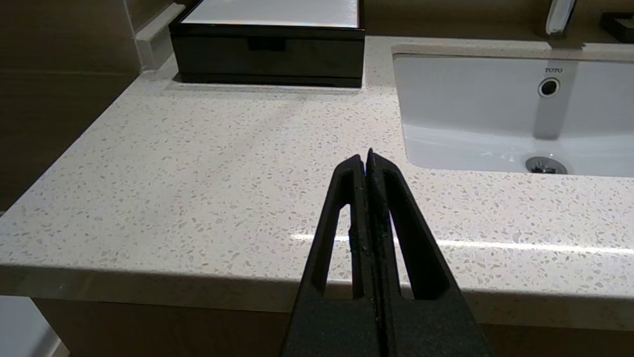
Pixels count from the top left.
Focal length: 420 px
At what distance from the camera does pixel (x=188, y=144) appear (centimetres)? 40.1 cm
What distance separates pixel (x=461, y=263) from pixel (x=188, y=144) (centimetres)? 26.6 cm
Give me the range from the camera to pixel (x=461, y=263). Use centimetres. 28.2 cm
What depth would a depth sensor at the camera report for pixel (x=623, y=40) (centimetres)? 60.0 cm
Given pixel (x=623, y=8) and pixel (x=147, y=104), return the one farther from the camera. pixel (x=623, y=8)
